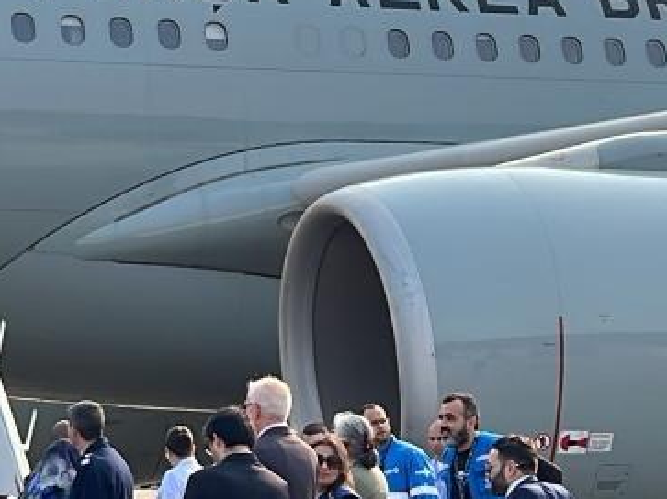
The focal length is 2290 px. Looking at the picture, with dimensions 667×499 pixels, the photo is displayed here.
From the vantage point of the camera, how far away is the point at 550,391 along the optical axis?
10947mm

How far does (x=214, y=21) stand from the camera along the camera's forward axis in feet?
46.4

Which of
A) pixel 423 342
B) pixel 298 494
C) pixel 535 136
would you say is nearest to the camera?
pixel 298 494

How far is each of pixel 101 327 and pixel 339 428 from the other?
508 centimetres

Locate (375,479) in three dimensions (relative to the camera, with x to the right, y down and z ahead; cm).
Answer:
(16, 89, 880)

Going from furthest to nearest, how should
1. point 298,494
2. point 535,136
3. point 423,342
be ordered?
point 535,136 > point 423,342 > point 298,494

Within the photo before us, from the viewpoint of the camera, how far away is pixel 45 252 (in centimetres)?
1357

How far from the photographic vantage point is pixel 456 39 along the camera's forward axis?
14.8 m

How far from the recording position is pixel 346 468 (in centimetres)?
804

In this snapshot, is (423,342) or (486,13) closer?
(423,342)

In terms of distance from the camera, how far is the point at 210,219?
45.3 feet

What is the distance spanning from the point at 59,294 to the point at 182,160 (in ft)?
3.64

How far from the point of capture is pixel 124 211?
13733mm

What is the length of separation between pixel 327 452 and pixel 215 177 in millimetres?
6062

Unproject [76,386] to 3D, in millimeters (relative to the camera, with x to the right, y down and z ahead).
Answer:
(-1606, 854, 14218)

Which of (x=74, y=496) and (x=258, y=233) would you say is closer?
(x=74, y=496)

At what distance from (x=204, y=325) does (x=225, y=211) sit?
2.31 ft

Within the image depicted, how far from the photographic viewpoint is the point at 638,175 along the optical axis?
40.2ft

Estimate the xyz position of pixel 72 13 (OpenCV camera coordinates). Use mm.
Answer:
(-1569, -1420, 13730)

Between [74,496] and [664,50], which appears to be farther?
[664,50]

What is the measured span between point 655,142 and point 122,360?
3.57 m

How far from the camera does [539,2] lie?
15198 millimetres

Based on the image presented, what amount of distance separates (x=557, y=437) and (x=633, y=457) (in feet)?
1.35
